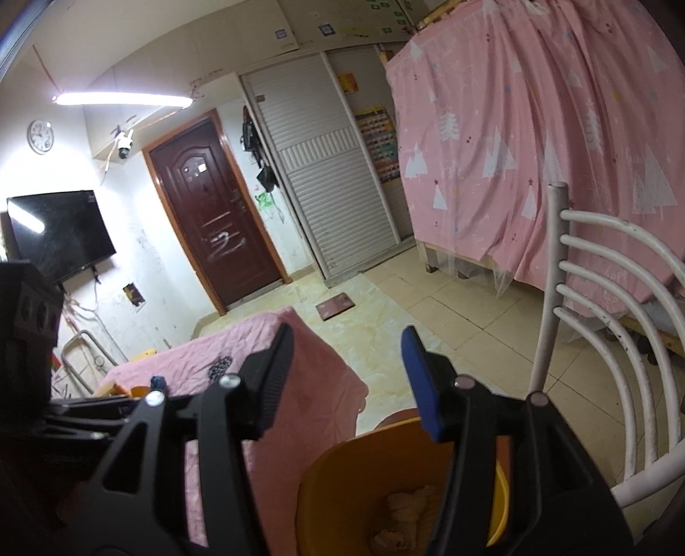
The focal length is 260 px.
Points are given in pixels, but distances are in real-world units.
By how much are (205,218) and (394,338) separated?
7.221 feet

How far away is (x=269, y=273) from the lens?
2.77m

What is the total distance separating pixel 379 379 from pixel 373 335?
1.166 ft

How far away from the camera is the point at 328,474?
0.857ft

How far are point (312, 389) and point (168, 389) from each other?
0.784ft

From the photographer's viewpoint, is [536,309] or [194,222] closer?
[536,309]

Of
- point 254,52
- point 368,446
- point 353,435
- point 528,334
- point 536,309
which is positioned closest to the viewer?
point 368,446

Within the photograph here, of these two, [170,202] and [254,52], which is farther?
[170,202]

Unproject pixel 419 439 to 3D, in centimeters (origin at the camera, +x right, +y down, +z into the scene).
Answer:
(9.5, 22.2, 28.3)

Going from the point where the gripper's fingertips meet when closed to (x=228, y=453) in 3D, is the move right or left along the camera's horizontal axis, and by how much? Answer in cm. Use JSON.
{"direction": "left", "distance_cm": 2.8}

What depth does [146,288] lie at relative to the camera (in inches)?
71.16

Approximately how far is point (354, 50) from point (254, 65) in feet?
3.06

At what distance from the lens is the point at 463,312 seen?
1.35 m

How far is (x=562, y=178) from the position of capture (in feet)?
2.23

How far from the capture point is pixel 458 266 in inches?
60.76

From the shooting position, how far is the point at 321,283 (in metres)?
2.47

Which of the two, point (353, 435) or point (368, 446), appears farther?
point (353, 435)

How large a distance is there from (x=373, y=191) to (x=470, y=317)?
136.2 centimetres

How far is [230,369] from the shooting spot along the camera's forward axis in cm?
31.9

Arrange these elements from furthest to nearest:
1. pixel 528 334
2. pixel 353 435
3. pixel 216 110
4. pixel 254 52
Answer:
1. pixel 216 110
2. pixel 254 52
3. pixel 528 334
4. pixel 353 435

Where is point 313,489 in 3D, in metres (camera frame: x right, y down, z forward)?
(-0.040, 0.261, 0.231)

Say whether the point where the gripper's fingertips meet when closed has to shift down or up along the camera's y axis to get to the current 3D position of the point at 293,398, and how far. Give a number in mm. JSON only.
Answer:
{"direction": "down", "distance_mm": 136}

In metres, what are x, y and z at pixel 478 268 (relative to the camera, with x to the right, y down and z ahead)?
(0.750, -0.006, 1.381)

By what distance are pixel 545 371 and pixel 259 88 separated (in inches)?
93.01

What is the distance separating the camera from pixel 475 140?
1032mm

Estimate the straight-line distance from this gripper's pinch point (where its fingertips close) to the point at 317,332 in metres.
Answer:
1.68

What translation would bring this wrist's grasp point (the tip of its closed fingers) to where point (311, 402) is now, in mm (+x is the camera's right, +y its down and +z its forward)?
(-54, 163, 229)
